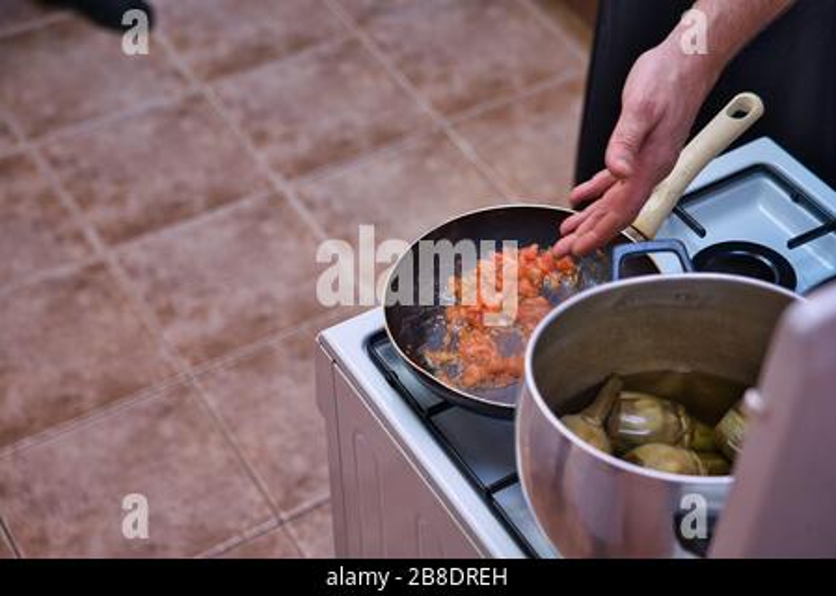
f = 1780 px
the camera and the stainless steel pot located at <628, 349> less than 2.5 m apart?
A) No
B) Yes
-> B)
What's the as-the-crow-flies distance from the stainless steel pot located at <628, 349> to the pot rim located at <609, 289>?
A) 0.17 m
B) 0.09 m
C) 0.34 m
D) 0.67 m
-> B)
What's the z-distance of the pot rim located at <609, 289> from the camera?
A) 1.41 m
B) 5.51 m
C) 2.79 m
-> A)
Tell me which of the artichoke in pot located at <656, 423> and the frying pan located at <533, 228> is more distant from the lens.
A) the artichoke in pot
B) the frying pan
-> B)
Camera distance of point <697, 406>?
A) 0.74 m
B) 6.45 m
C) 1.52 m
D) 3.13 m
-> C)
